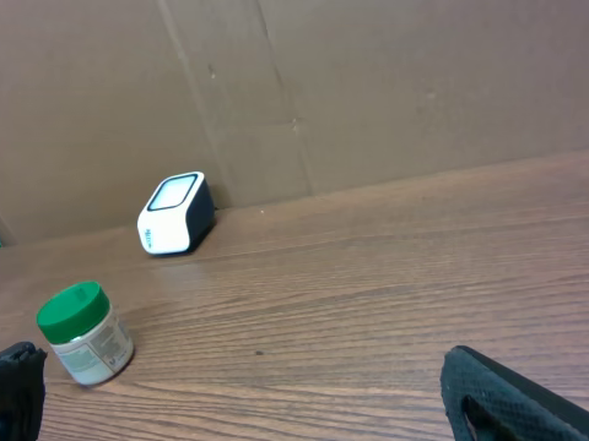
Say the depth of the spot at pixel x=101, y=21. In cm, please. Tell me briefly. Around 59.9 cm.
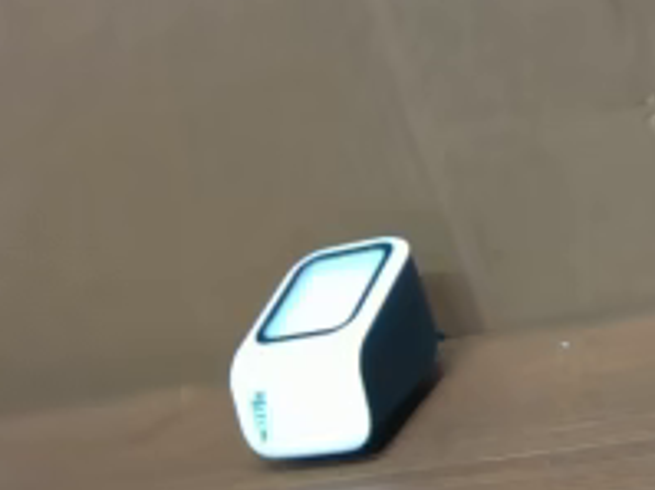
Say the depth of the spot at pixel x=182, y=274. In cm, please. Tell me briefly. Around 82.0 cm.
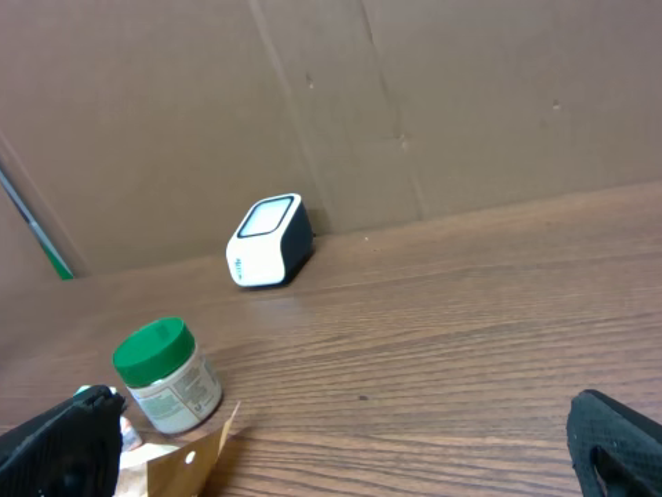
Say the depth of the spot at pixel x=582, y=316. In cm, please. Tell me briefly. Around 35.3 cm.
